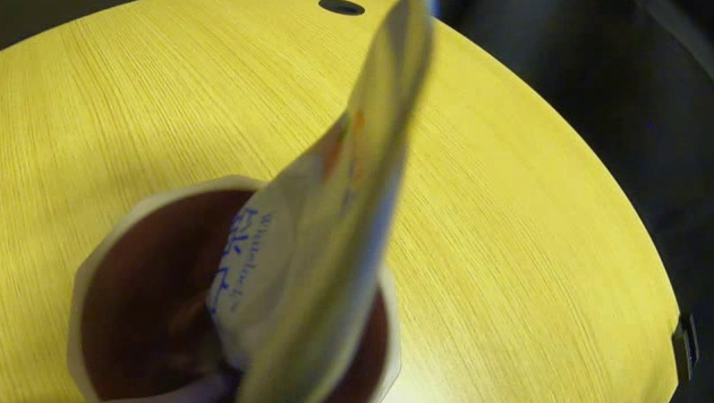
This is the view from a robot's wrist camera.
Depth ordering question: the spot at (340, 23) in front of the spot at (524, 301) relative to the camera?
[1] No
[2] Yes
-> 1
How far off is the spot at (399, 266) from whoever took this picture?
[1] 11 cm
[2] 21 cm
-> 2
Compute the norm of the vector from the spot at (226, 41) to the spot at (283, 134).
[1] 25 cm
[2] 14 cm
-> 2
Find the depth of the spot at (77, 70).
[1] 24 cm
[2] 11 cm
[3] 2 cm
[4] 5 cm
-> 1
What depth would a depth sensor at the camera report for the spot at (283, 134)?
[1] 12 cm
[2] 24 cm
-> 2
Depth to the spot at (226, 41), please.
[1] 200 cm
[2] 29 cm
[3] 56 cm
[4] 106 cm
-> 2
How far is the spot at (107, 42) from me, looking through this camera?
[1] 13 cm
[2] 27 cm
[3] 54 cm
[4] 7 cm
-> 2
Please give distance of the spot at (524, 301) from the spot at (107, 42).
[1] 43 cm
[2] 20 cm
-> 1
